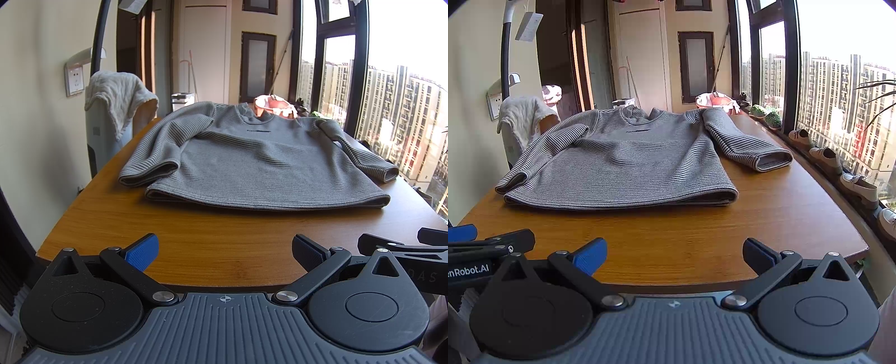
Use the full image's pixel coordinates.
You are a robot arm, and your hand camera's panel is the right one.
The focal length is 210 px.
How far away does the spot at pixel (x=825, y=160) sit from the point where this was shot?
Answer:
Approximately 84.8 centimeters.
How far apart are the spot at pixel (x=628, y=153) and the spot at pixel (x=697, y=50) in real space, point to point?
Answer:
About 250.2 centimeters apart.
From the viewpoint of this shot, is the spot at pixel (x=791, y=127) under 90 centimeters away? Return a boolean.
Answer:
false
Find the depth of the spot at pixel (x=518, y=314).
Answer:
Approximately 3.9 centimeters.
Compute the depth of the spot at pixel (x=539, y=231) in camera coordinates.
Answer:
Depth: 21.0 centimeters.
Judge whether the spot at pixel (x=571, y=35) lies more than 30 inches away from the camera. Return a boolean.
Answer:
true
